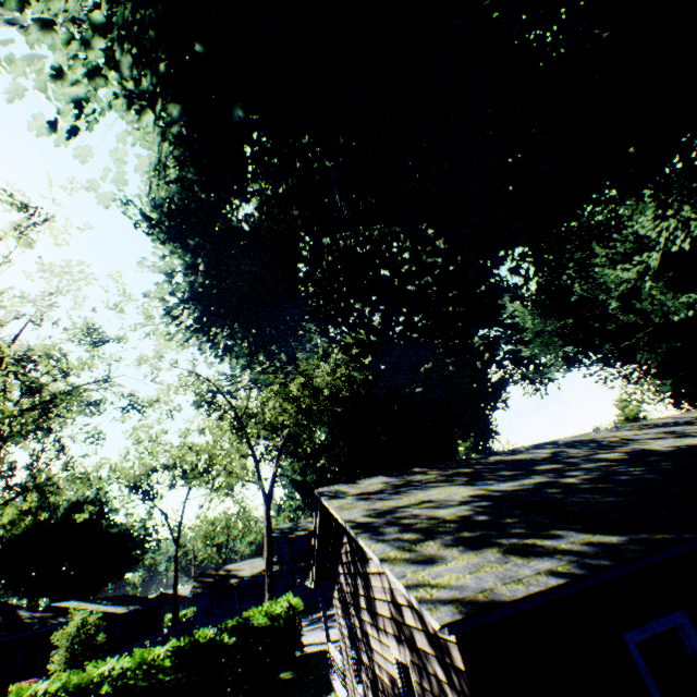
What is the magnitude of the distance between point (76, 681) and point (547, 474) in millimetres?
25399

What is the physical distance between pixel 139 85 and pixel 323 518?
10.3m

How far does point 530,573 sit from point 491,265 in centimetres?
508

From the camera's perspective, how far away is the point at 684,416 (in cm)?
1195

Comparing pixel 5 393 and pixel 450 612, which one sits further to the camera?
pixel 5 393

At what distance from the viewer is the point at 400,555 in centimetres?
428

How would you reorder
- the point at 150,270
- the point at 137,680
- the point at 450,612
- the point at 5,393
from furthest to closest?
1. the point at 5,393
2. the point at 137,680
3. the point at 150,270
4. the point at 450,612

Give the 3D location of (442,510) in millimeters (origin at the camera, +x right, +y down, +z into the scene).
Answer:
(1574, 2703, 5824)

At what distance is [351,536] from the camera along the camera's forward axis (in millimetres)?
8445

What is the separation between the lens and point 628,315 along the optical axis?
953 inches

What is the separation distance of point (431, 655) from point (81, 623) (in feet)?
89.5

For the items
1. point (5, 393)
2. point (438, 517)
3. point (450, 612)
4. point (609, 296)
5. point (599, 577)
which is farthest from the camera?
point (609, 296)

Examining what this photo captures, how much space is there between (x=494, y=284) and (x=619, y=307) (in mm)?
25207

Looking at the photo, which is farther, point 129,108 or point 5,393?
point 5,393

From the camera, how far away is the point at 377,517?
5.98m

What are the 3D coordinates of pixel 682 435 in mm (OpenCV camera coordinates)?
(8501, 2205, 8875)

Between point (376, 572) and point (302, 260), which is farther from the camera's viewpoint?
point (302, 260)

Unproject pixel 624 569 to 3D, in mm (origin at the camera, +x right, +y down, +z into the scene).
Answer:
(2717, 2170, 3430)

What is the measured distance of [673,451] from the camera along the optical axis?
733 cm

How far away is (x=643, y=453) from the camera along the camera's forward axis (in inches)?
298

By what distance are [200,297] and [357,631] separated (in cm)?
895

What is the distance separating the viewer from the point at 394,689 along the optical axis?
6277 millimetres

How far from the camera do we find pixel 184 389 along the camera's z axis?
2620 centimetres
